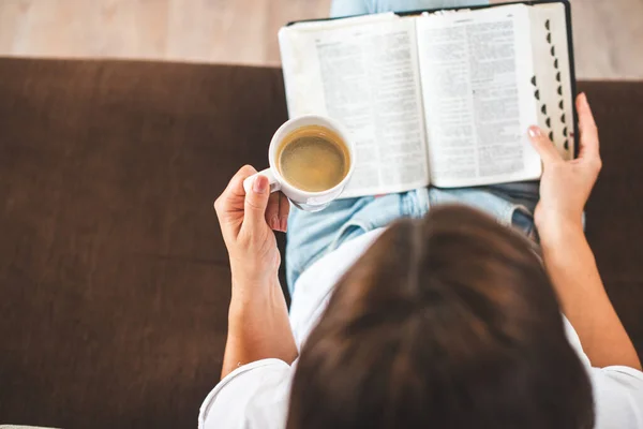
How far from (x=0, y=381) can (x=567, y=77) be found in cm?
101

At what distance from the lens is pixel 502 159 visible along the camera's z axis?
2.69ft

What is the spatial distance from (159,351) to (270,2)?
92cm

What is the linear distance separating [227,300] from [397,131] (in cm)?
39

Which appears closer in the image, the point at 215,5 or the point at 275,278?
the point at 275,278

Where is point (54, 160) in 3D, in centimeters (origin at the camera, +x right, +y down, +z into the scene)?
(-46, -9, 88)

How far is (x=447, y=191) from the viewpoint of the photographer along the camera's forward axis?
0.83 meters

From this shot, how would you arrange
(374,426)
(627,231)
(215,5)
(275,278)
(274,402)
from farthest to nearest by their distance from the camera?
(215,5), (627,231), (275,278), (274,402), (374,426)

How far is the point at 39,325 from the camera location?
0.82 metres

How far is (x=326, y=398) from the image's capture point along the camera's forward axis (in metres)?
0.37

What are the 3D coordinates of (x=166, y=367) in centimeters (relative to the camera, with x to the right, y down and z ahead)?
(-25, 24, 81)

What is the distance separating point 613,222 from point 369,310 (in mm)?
677

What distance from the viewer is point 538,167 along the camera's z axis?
808 millimetres

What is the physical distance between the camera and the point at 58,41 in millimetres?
1309

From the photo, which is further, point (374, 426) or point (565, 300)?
point (565, 300)

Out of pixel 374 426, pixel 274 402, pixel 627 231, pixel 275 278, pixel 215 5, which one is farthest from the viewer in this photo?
pixel 215 5

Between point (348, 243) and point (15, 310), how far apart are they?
1.80 feet

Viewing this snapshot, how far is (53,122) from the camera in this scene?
893 millimetres

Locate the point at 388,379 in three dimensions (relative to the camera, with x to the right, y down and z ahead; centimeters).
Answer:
(5, 11, 35)

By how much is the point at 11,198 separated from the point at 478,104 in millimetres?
789

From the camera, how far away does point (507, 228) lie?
1.43 ft

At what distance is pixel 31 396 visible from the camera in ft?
2.62

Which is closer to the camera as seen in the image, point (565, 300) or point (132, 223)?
point (565, 300)
